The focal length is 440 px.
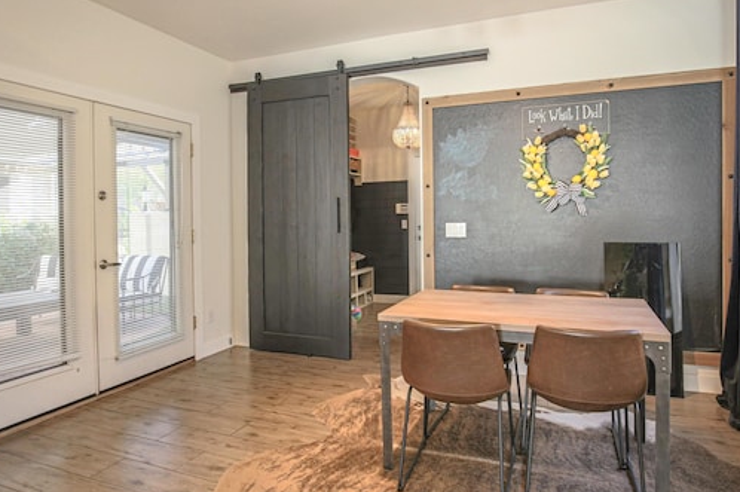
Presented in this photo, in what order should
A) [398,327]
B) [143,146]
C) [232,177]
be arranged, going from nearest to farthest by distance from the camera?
[398,327], [143,146], [232,177]

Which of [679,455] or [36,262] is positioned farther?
[36,262]

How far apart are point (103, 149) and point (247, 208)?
4.77 ft

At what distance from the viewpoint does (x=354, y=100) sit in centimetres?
626

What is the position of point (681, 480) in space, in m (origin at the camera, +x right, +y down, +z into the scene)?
(1.53, 1.15, 2.14)

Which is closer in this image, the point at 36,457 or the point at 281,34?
the point at 36,457

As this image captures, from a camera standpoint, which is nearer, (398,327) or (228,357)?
(398,327)

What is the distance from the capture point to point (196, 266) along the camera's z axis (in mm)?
4259

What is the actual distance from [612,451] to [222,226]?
3.82m

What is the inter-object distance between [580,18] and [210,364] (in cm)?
432

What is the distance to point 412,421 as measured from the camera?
285 centimetres

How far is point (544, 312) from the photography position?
225 cm

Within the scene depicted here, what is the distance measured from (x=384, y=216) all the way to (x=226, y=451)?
460 centimetres

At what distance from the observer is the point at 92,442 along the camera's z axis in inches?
108

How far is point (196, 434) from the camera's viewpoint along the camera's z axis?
280 cm

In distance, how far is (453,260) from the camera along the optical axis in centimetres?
380

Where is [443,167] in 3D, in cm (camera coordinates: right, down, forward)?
(65, -69, 378)

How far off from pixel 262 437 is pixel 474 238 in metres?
2.20

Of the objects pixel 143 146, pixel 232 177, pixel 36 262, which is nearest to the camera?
pixel 36 262

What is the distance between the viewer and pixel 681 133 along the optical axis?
122 inches

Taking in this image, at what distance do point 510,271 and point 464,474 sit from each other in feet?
5.87

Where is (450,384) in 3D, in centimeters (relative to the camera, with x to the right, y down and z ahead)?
(38, 64, 205)

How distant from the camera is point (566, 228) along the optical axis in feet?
11.2
